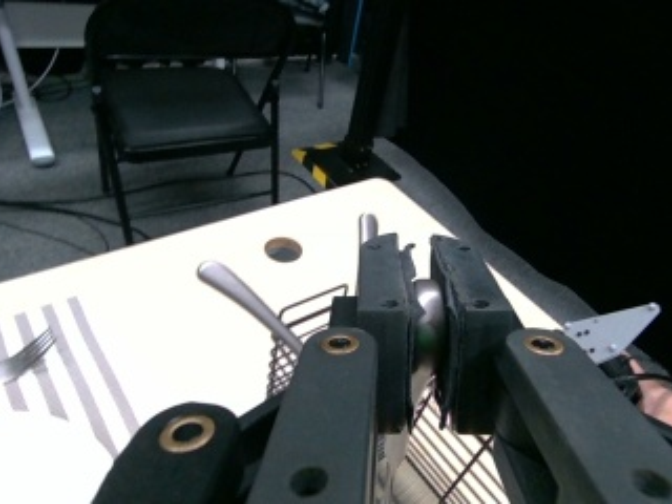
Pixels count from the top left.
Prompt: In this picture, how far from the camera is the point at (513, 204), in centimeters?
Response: The camera is 147.1 cm from the point at (513, 204).

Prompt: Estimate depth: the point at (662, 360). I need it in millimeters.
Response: I'd say 1191 mm.

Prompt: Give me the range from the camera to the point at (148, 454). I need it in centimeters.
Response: Close to 5.5 cm.

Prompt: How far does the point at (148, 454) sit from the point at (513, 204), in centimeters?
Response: It's about 155.5 cm.

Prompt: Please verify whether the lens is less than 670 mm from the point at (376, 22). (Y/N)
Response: N.

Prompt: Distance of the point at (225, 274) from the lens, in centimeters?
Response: That's 32.0 cm.

